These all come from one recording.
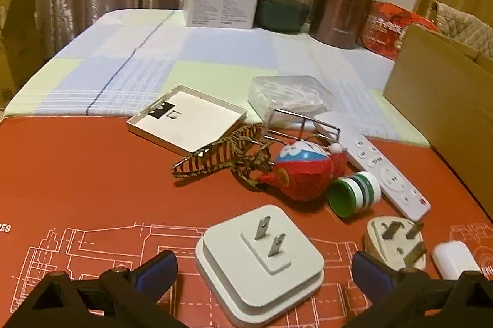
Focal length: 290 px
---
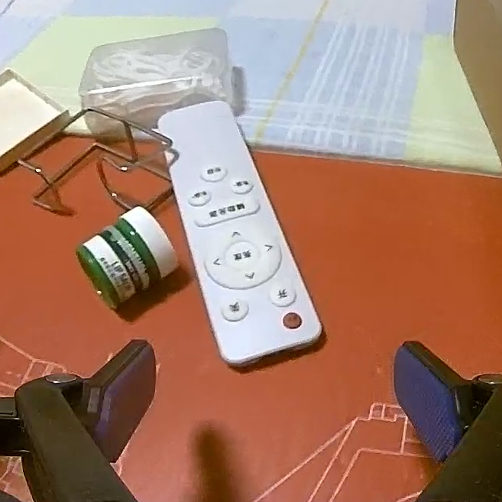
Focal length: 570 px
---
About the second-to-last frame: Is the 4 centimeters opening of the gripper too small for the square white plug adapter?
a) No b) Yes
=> b
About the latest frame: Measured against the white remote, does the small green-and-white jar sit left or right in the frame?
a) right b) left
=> b
